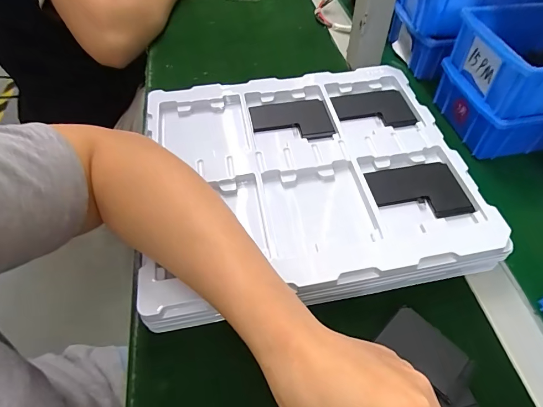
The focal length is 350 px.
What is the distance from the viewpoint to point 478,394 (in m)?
0.251

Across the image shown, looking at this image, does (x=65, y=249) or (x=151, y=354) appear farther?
(x=65, y=249)

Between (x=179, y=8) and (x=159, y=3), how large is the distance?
37 millimetres

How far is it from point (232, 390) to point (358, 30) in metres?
0.452

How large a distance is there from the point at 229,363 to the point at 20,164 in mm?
203

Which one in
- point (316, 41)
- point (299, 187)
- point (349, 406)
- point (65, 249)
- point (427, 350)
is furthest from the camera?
point (65, 249)

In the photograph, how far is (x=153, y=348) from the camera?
0.932 ft

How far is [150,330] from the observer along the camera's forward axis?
286 mm

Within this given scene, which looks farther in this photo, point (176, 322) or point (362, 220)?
point (362, 220)

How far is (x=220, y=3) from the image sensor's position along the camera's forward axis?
24.70 inches

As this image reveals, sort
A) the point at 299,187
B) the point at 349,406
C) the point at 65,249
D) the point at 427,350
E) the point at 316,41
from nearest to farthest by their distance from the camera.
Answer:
the point at 349,406 < the point at 427,350 < the point at 299,187 < the point at 316,41 < the point at 65,249

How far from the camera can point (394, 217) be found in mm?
324

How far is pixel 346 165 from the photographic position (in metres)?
0.360

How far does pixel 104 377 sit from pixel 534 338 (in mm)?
477

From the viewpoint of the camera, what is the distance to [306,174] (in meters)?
0.356

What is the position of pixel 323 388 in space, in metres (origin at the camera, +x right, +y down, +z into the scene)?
(0.027, 0.093, 0.177)

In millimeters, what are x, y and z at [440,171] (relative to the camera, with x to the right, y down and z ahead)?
(176, -34, 356)

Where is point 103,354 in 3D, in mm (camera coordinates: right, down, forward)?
(-225, 204, 488)

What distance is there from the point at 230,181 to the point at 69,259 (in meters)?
0.918

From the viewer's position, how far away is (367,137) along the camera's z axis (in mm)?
378

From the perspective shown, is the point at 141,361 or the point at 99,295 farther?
the point at 99,295

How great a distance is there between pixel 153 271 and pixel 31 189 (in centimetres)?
10.5

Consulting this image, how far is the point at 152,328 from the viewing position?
283 millimetres
